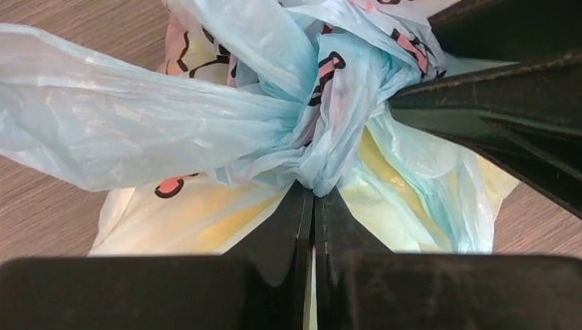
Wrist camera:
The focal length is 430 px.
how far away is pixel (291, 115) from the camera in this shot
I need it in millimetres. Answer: Pixel (291, 115) sits about 124 mm away.
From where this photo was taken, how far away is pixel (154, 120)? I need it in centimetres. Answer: Somewhere near 11.2 cm.
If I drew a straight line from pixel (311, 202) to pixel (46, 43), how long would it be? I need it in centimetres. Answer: Just about 7.4 cm.
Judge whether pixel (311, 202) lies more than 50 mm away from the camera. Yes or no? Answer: yes
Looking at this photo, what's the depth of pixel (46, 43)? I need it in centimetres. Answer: Around 9.6 cm.
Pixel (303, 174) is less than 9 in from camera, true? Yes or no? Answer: yes
